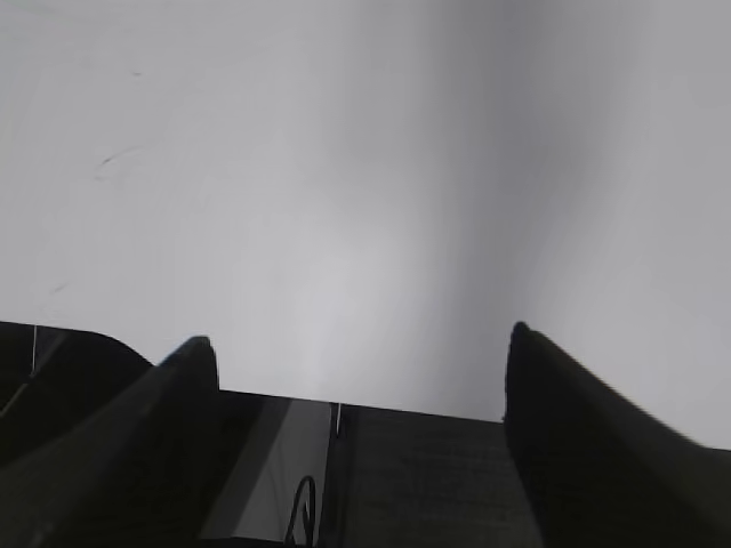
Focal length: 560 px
Determine whether the faint scratch at (x=114, y=159) is located at a distance greater than 10 cm from the camera. (yes/no)
Yes.
Range to the spot at pixel (x=628, y=63), in centimeters?
28.0
What's the depth of the spot at pixel (x=203, y=281) in this frame, in centimeters?
29.8
